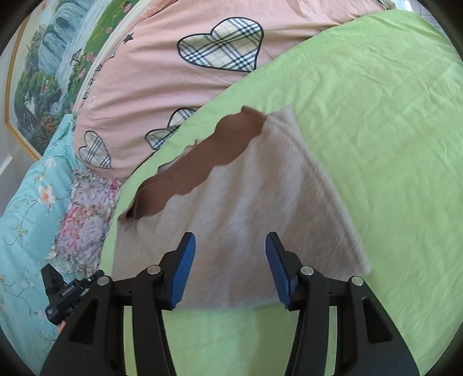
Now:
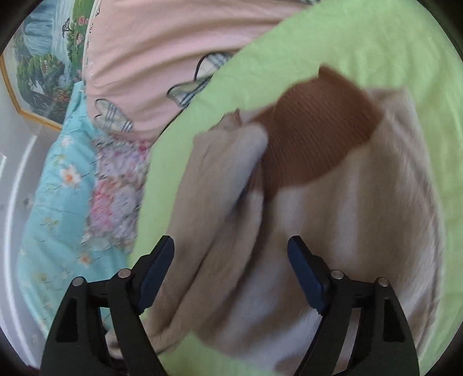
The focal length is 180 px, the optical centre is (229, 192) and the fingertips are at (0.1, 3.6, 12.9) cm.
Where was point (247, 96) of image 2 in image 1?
[202, 135]
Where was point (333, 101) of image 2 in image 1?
[245, 121]
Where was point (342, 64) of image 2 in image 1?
[259, 106]
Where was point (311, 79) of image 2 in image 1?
[237, 113]
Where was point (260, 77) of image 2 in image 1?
[211, 124]
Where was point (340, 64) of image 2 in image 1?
[258, 106]
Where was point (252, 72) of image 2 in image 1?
[207, 121]
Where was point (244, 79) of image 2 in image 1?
[202, 126]
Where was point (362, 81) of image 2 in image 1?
[267, 112]
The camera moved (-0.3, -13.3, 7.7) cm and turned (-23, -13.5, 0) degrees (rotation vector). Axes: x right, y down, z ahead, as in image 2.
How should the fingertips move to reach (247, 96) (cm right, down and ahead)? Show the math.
Match in image 1: (202, 135)
Lens distortion: too large to triangulate
Depth by eye ~ 24.2 cm
Right of the camera ~ 2.7 cm
Down from the camera ~ -14.4 cm
From the fingertips = (right, down, depth) - fingertips = (2.7, -14.4, 24.2) - (0.1, 3.6, 12.9) = (2.6, -18.0, 11.3) cm
Between the fingers? no
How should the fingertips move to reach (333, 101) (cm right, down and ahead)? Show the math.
Match in image 1: (245, 121)
Lens distortion: too large to triangulate
Depth by eye ~ 11.0 cm
Right of the camera ~ 8.1 cm
Down from the camera ~ -7.1 cm
From the fingertips = (right, down, depth) - fingertips = (8.1, -7.1, 11.0) - (0.1, 3.6, 12.9) = (8.0, -10.7, -1.9) cm
Between the fingers? no
